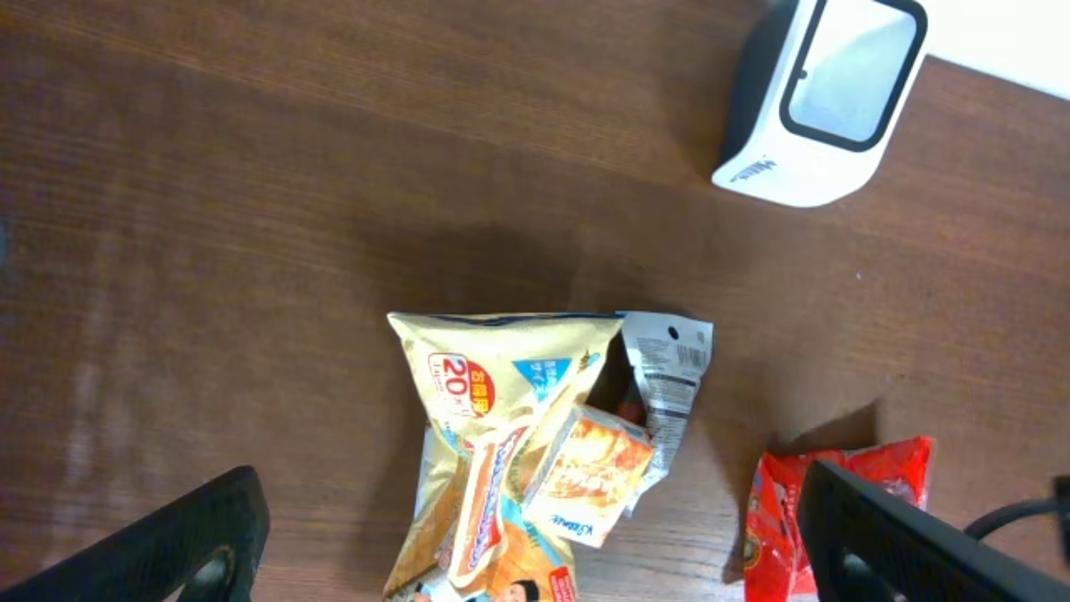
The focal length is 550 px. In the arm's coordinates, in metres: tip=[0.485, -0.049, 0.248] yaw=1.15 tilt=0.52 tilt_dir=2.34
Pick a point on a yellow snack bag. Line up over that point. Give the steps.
Yellow snack bag: pixel (504, 368)
Where the gripper would land: (459, 377)
Gap right in the image ≈ 0.023 m
Gap up in the image ≈ 0.004 m
Image right, in the arm's axes = (cos(yaw), sin(yaw)) = (cos(1.15), sin(1.15)) = (0.408, 0.913)
Image up, in the arm's axes = (-sin(yaw), cos(yaw)) = (-0.913, 0.408)
Move = gap right × image right + gap up × image up = 0.023 × (0.408, 0.913) + 0.004 × (-0.913, 0.408) = (0.006, 0.023) m
New position = tip + move = (0.485, -0.049) + (0.006, 0.023) = (0.491, -0.026) m
Distance to move = √(0.006² + 0.023²) = 0.024 m
Lined up before the move (within 0.02 m)? 0.024 ≥ 0.02, so no
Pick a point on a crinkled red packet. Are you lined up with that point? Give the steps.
Crinkled red packet: pixel (890, 465)
Where the gripper would land: (459, 377)
Gap right in the image ≈ 0.300 m
Gap up in the image ≈ -0.070 m
Image right, in the arm's axes = (cos(yaw), sin(yaw)) = (cos(1.15), sin(1.15)) = (0.408, 0.913)
Image up, in the arm's axes = (-sin(yaw), cos(yaw)) = (-0.913, 0.408)
Move = gap right × image right + gap up × image up = 0.300 × (0.408, 0.913) + (-0.070) × (-0.913, 0.408) = (0.186, 0.245) m
New position = tip + move = (0.485, -0.049) + (0.186, 0.245) = (0.671, 0.196) m
Distance to move = √(0.186² + 0.245²) = 0.308 m
Lined up (within 0.02 m)? 0.308 ≥ 0.02, so no
